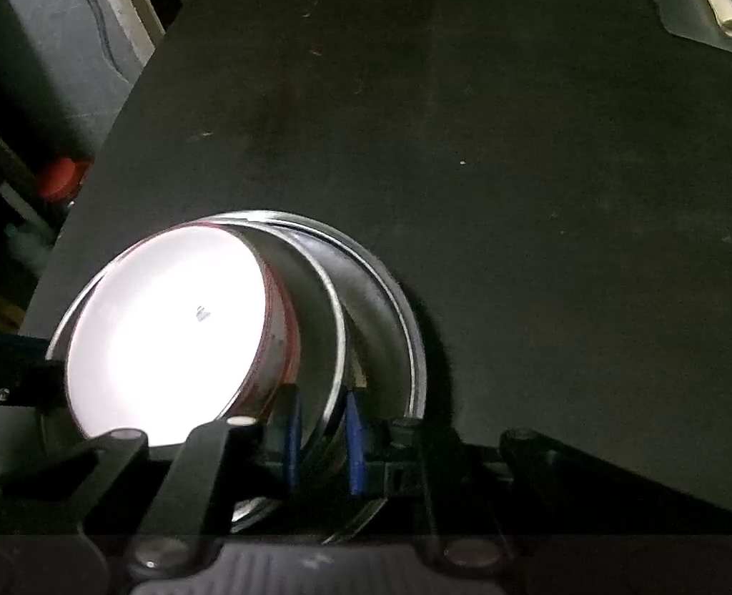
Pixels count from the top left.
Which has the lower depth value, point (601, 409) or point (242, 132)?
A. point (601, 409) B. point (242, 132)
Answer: A
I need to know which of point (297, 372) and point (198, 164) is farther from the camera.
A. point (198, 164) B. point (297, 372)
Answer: A
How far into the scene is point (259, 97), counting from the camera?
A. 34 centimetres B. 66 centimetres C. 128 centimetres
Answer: A
